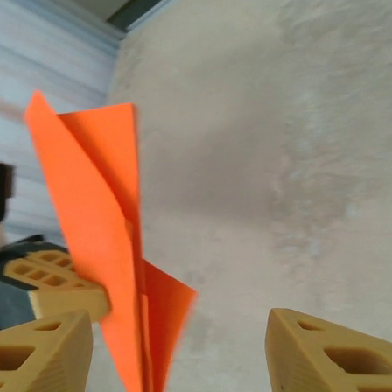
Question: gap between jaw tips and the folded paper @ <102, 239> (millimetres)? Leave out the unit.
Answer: 101

